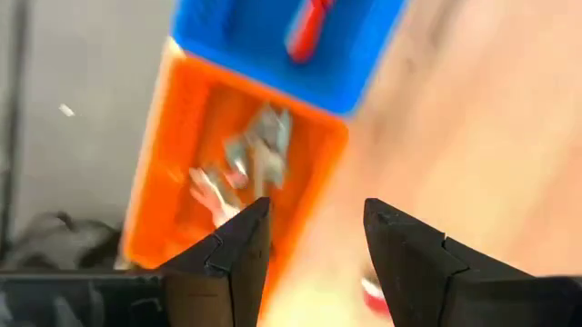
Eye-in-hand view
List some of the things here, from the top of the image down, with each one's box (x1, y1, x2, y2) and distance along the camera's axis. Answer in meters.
- red screwdriver: [286, 0, 335, 64]; 0.186 m
- blue plastic bin: [173, 0, 404, 116]; 0.202 m
- orange plastic bin: [123, 39, 347, 307]; 0.198 m
- gray metal part: [276, 110, 293, 157]; 0.214 m
- gray metal part: [225, 137, 249, 174]; 0.222 m
- red and white object: [361, 277, 390, 318]; 0.232 m

